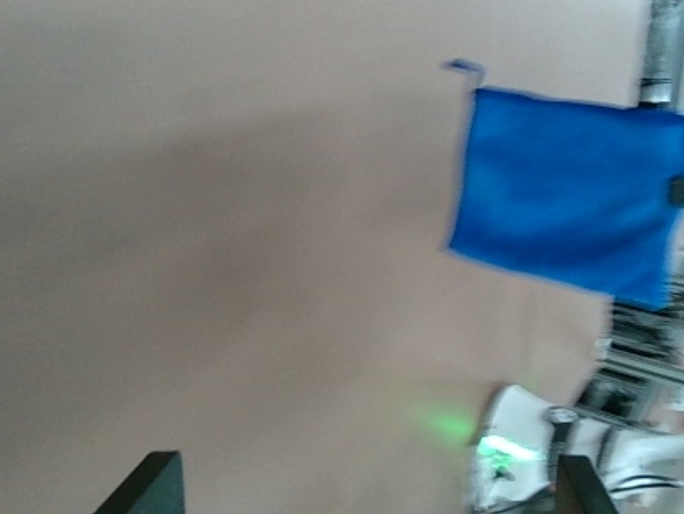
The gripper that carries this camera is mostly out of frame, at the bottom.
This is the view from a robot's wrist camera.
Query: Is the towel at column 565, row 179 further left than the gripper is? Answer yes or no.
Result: no
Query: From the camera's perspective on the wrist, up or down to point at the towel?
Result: Direction: up.
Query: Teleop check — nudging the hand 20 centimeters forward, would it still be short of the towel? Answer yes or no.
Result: yes
